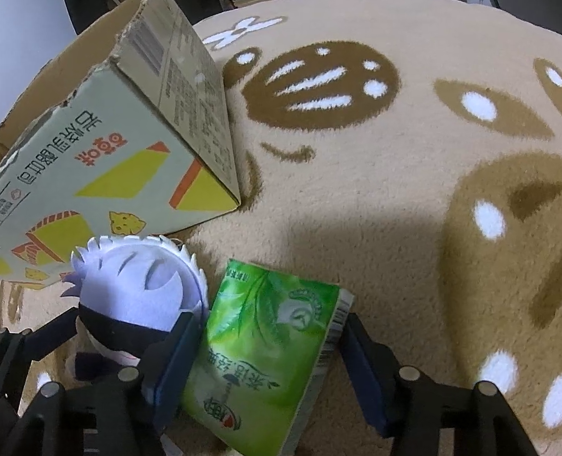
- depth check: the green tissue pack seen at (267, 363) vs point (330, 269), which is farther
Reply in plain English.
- Point (330, 269) is the farther one.
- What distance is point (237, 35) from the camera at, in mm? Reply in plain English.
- Close to 275 mm.
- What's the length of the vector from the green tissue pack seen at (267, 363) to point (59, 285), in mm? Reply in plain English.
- Looks like 218 mm.
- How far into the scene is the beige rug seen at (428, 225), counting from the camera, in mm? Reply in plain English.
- 125 mm, roughly.
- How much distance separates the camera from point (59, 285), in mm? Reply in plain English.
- Approximately 192 mm.
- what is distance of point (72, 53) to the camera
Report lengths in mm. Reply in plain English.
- Roughly 149 mm.
